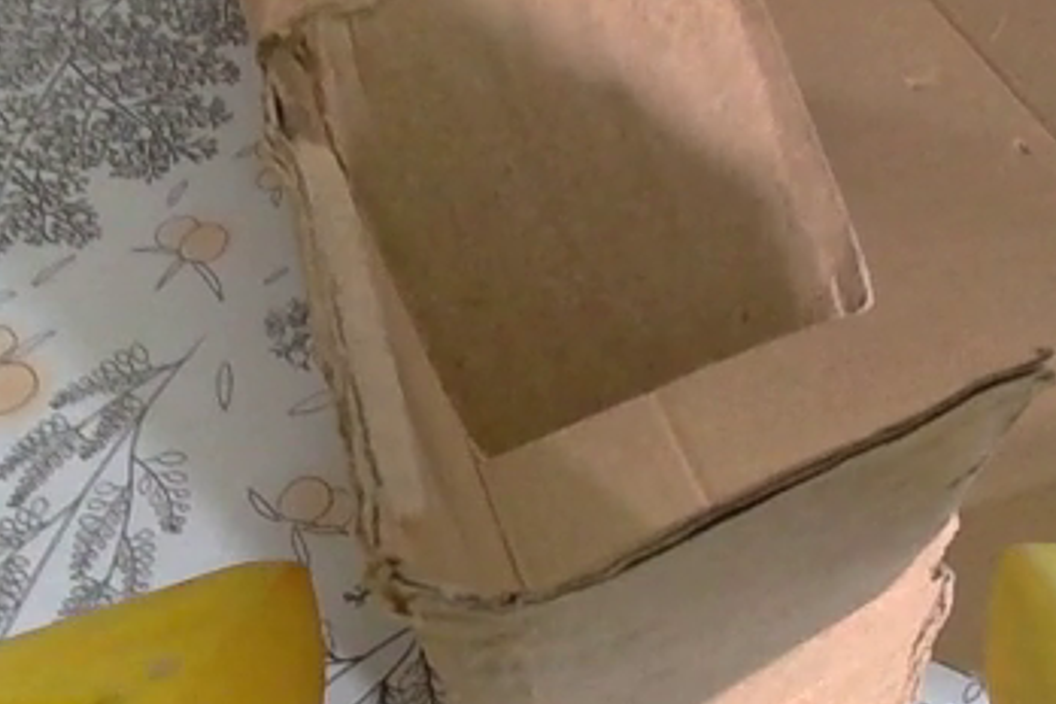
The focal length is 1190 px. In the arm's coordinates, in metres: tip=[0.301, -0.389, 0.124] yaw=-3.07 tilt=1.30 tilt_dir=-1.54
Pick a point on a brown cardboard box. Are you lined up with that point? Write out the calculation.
Brown cardboard box: at (605, 344)
Where the gripper would land if it went straight down: (655, 613)
Error right in the image: about -0.005 m
Error up in the image: about 0.018 m
Image right, in the arm's axes = (cos(yaw), sin(yaw)) = (cos(-3.07), sin(-3.07)) = (-0.997, -0.072)
Image up, in the arm's axes = (-sin(yaw), cos(yaw)) = (0.072, -0.997)
Move = error right * image right + error up * image up = -0.005 * (-0.997, -0.072) + 0.018 * (0.072, -0.997) = (0.006, -0.018) m
Target = tip + move = (0.301, -0.389) + (0.006, -0.018) = (0.307, -0.407) m
Length of the move = sqrt(0.006^2 + (-0.018)^2) = 0.019 m
Lined up (within 0.02 m)? 0.019 < 0.02, so yes
